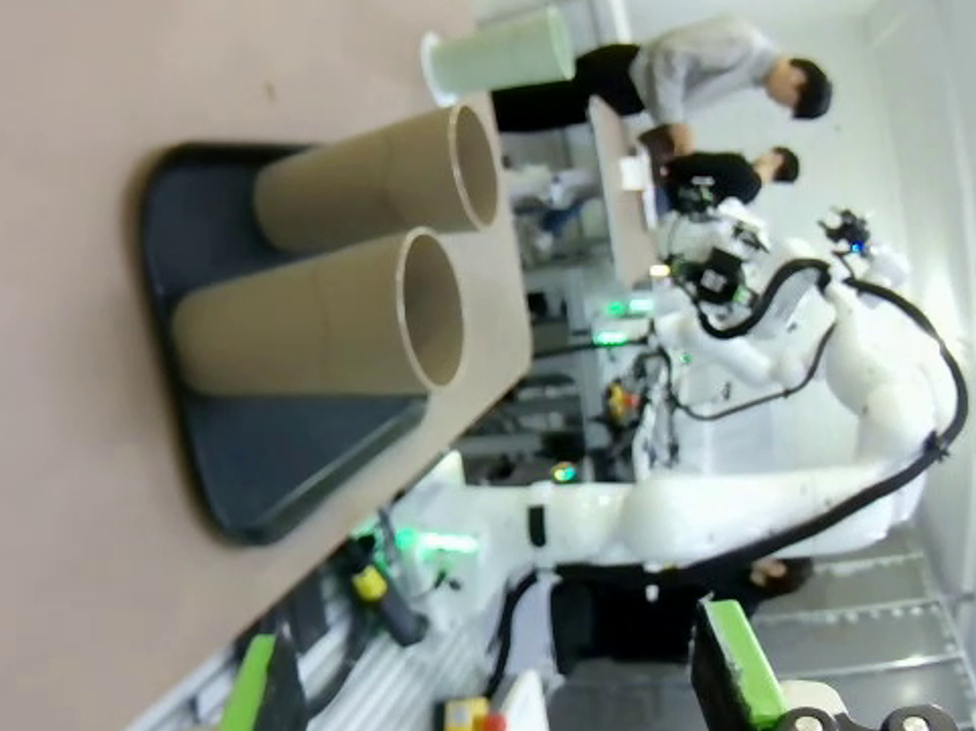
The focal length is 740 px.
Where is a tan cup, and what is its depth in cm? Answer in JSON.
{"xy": [426, 169], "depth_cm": 43.5}
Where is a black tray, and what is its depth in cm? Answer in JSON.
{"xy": [268, 456], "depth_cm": 49.5}
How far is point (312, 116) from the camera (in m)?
0.59
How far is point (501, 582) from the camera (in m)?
0.98
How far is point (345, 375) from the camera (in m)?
0.37
